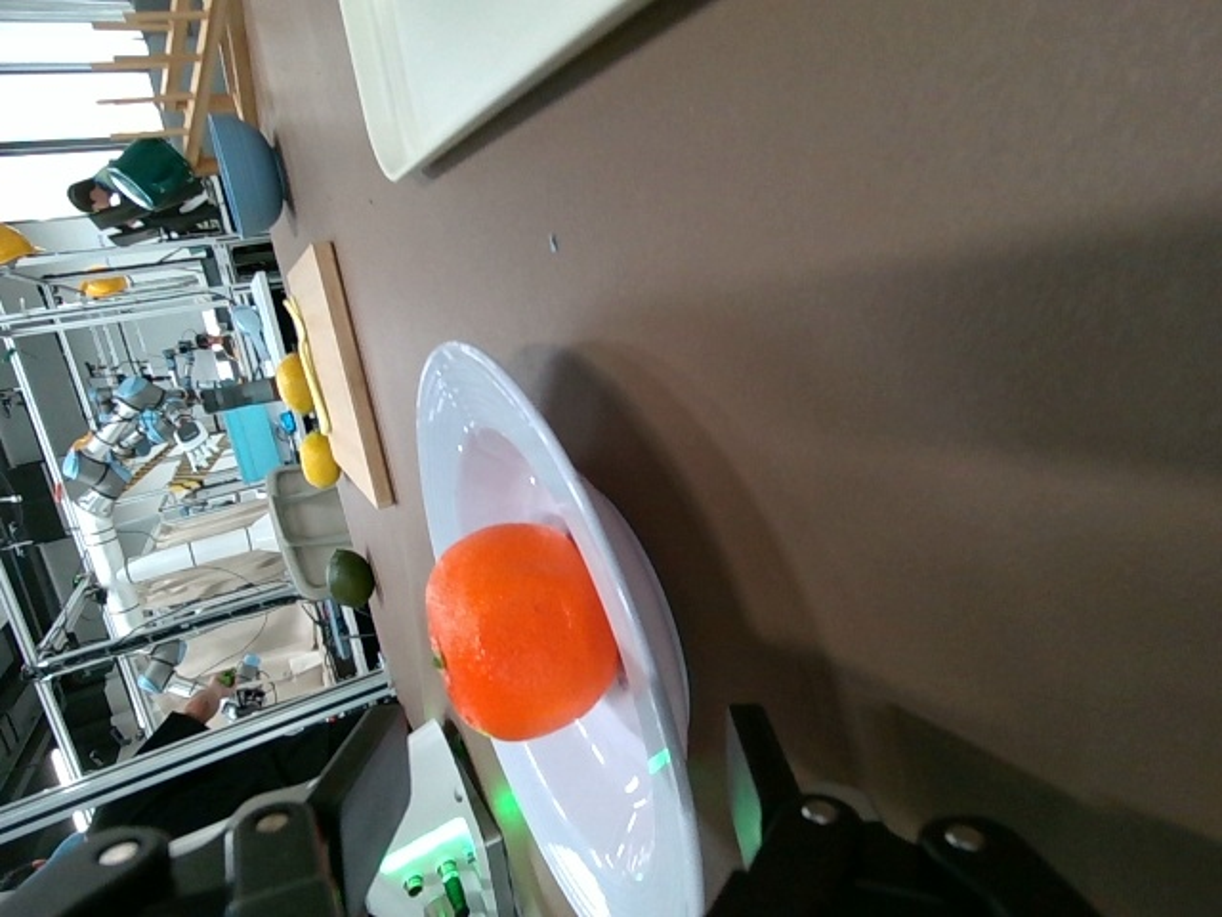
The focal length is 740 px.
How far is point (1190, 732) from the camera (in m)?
0.10
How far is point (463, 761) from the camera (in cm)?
69.0
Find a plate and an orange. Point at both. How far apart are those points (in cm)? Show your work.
Plate: at (631, 765), depth ≈ 26.2 cm
Orange: at (518, 631), depth ≈ 23.4 cm
Difference across the image ≈ 6.5 cm
Depth difference = 26.2 - 23.4 = 2.8 cm
Distance = sqrt(difference across the image^2 + depth difference^2) = sqrt(6.5^2 + 2.8^2) = 7.1 cm
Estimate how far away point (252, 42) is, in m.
0.79
